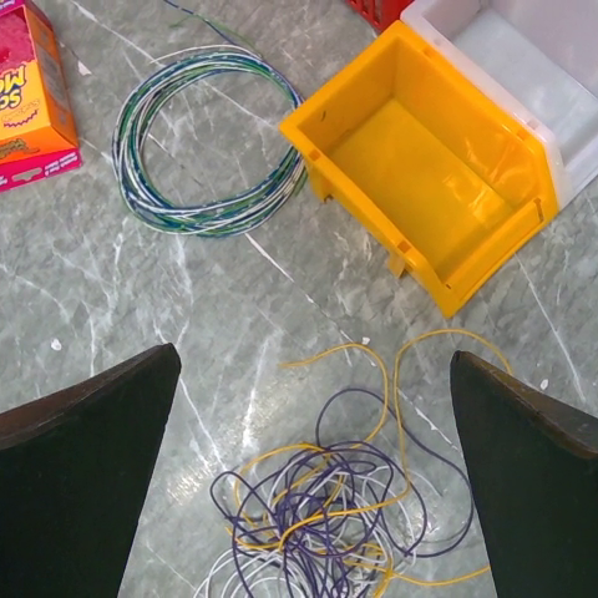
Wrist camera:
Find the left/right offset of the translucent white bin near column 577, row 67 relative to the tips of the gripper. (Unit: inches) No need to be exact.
8 in to the right
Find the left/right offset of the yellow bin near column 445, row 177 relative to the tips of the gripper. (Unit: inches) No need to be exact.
4 in to the right
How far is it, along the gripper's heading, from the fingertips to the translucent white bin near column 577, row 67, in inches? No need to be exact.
13 in
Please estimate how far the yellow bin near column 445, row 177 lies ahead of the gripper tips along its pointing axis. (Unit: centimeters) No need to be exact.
26 cm
